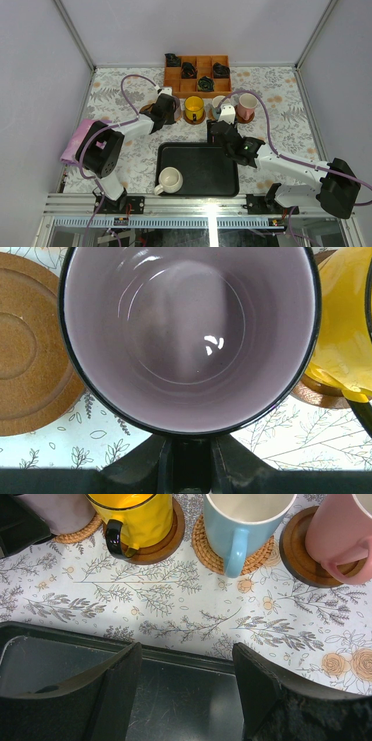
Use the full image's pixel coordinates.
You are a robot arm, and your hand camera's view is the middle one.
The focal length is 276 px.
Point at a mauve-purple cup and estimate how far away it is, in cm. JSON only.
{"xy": [191, 316], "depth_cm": 13.2}
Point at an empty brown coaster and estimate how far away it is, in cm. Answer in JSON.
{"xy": [6, 345], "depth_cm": 16.7}
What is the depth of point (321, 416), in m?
0.202
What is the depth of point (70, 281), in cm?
8.6
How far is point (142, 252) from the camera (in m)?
0.109
